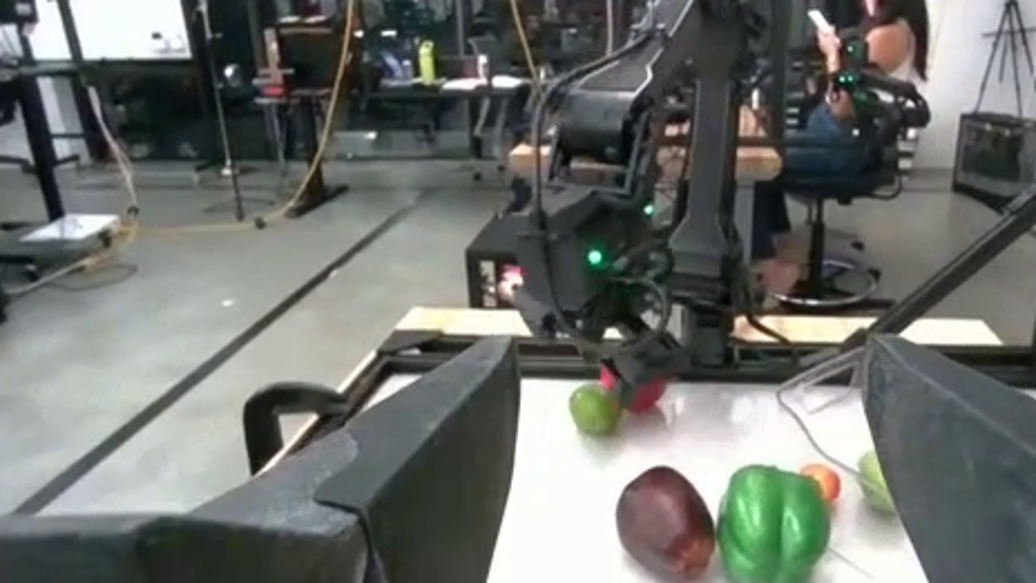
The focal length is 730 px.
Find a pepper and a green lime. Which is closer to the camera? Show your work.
Pepper: at (775, 526), depth ~ 49.2 cm
Green lime: at (597, 409), depth ~ 68.6 cm
Compare the depths: 49.2 < 68.6
Closer: pepper
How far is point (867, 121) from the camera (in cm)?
220.7
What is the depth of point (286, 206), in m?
4.153
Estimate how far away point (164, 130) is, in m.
4.452
